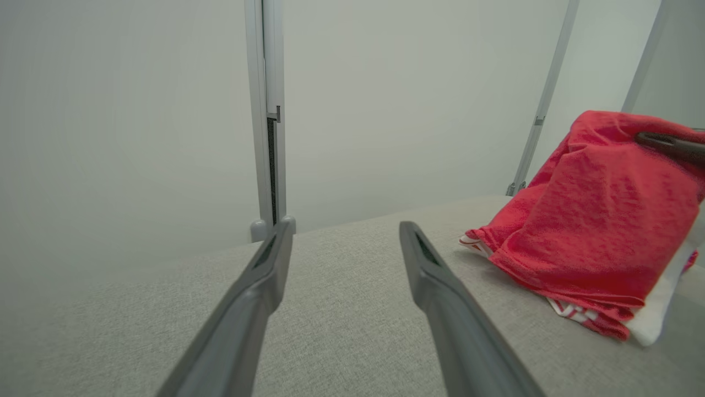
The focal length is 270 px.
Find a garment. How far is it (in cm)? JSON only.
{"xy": [595, 220], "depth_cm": 24.3}
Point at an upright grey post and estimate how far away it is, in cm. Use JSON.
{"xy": [266, 111], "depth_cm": 56.4}
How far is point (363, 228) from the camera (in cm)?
40.6
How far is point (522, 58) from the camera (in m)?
0.869
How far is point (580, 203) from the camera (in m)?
0.251
